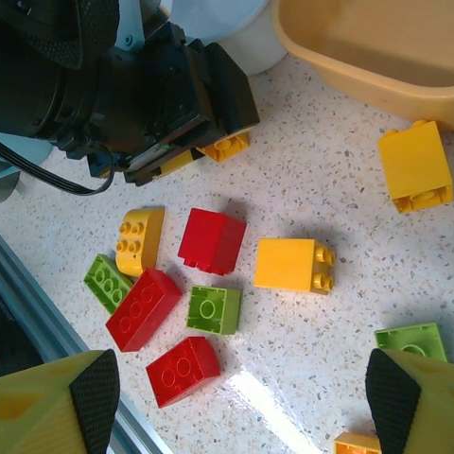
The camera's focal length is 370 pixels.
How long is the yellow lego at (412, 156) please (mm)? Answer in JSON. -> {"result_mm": 46}
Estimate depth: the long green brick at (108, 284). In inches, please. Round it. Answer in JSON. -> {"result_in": 13}
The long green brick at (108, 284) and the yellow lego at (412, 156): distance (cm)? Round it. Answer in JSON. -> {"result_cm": 27}
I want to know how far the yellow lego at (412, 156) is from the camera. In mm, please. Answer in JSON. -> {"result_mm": 202}
